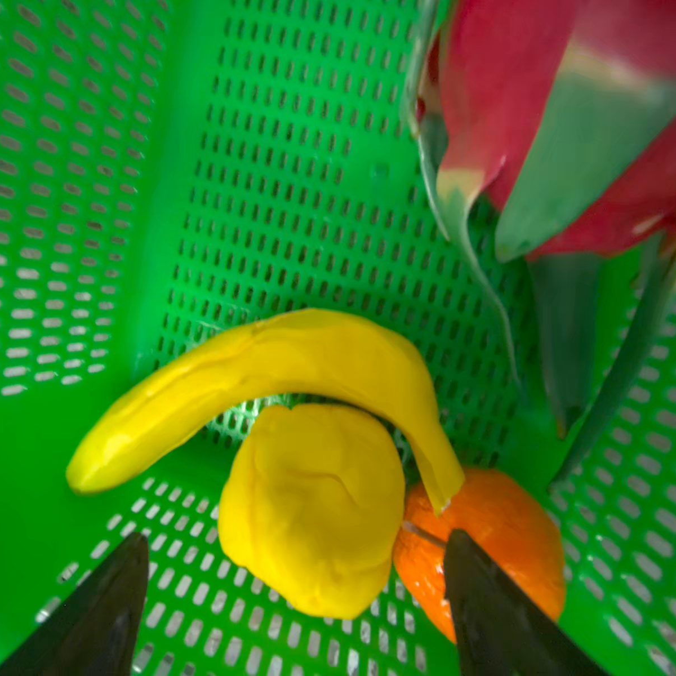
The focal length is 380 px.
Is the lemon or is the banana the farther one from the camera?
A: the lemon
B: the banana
B
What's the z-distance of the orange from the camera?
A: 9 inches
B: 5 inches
B
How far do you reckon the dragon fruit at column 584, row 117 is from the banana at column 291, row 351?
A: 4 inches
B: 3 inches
A
